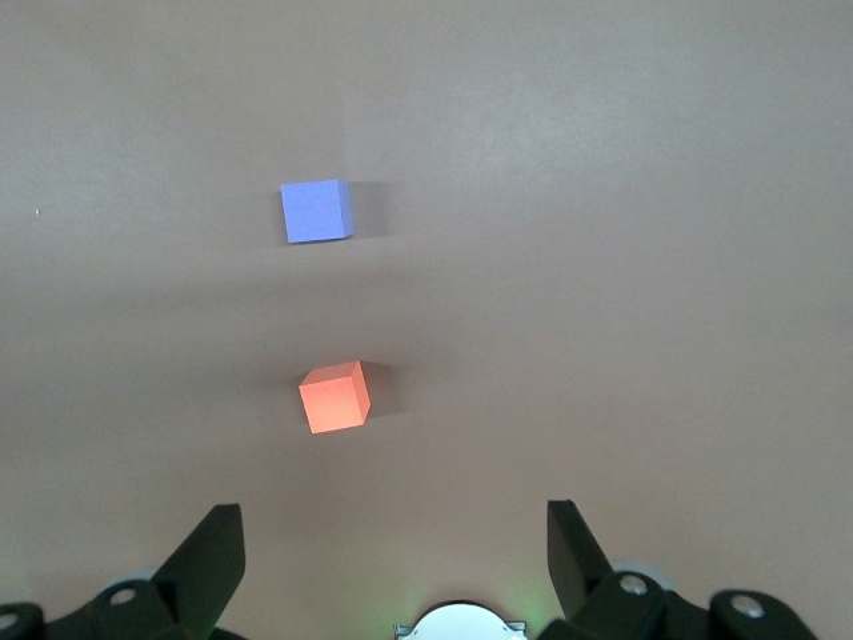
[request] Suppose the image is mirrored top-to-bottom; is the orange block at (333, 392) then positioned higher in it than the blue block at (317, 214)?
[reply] Yes.
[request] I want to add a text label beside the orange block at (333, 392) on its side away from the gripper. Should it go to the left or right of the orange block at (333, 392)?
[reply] Left.
